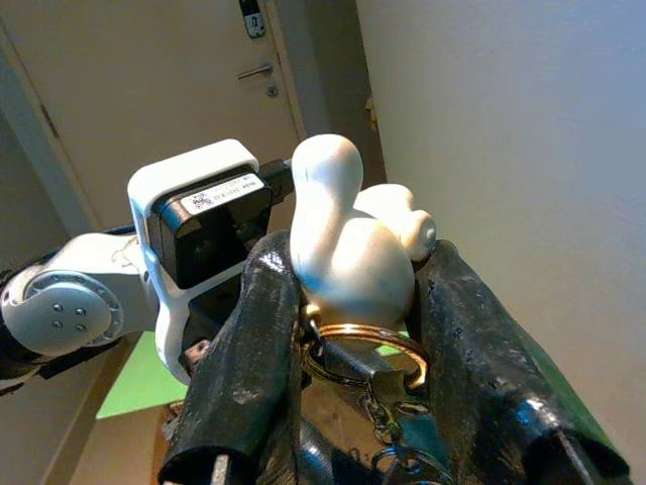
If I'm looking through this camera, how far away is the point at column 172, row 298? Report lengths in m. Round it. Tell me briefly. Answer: Roughly 0.18m from the viewpoint.
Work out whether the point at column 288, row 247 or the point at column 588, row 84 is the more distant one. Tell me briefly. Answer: The point at column 588, row 84, it's more distant.
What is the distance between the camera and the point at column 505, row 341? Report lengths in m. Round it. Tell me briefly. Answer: It's roughly 0.06m from the lens.
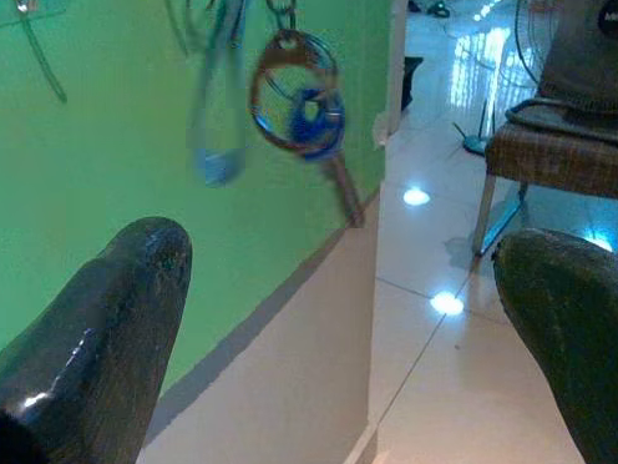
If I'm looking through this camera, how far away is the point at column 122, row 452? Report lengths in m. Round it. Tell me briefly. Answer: Roughly 0.07m from the viewpoint.
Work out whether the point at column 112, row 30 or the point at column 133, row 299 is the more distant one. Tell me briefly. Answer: The point at column 112, row 30, it's more distant.
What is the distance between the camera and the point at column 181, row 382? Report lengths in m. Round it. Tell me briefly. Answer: It's roughly 0.46m from the lens.
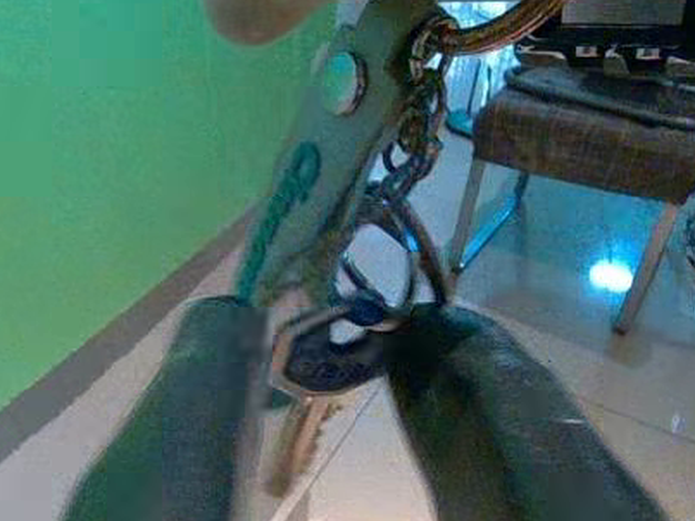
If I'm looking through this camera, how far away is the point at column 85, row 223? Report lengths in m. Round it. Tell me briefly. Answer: Roughly 0.40m from the viewpoint.
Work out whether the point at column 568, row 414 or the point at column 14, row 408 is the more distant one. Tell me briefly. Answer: The point at column 14, row 408, it's more distant.
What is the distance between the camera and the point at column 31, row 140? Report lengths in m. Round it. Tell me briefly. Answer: It's roughly 0.34m from the lens.
